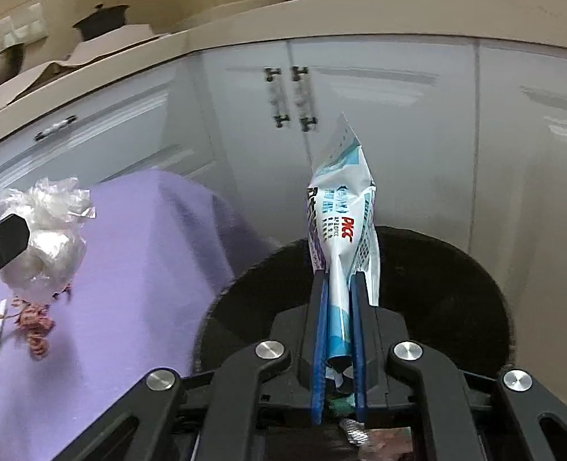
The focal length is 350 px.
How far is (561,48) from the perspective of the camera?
21.4 cm

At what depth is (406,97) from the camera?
1.362ft

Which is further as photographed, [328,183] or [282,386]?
[328,183]

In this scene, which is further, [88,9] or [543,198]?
[88,9]

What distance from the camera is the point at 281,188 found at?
81.8cm

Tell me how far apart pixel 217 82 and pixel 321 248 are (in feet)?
2.633

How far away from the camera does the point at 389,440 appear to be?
295 mm

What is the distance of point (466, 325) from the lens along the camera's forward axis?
0.962 feet

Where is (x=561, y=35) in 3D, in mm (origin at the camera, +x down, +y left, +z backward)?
(-166, -233, -195)

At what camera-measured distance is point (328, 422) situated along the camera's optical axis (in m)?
0.342

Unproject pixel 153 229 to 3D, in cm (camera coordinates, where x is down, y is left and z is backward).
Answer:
(0.2, 13.6, -35.0)

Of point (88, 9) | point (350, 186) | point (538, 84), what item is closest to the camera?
point (350, 186)

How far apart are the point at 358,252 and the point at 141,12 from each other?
1.427m

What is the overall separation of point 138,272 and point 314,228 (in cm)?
20.5

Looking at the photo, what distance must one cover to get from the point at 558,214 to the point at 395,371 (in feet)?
1.226

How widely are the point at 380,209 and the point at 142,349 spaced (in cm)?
45.7

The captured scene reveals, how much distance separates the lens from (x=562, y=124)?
0.260 metres

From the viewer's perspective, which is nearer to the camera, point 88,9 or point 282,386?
point 282,386

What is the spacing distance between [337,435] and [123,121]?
2.650ft

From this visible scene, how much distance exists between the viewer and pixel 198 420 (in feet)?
0.235

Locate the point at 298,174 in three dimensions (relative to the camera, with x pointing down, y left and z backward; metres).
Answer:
(-0.116, -0.031, -0.725)

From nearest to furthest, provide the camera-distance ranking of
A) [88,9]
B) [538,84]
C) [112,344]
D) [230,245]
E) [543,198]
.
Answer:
1. [112,344]
2. [538,84]
3. [543,198]
4. [230,245]
5. [88,9]

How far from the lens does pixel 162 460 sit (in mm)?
58
